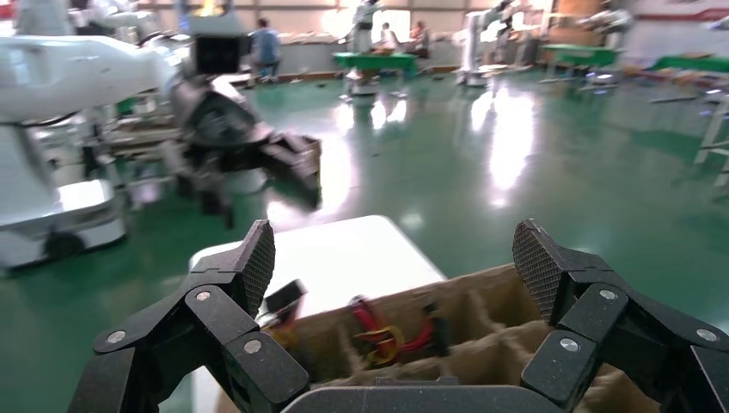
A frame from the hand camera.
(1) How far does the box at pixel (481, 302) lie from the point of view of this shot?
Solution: ~0.49 meters.
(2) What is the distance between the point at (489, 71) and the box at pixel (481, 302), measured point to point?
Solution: ~7.93 meters.
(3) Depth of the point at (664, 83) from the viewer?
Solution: ~6.38 meters.
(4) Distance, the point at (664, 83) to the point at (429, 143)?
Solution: ~5.23 meters.
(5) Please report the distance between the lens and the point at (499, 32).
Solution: ~7.27 meters.
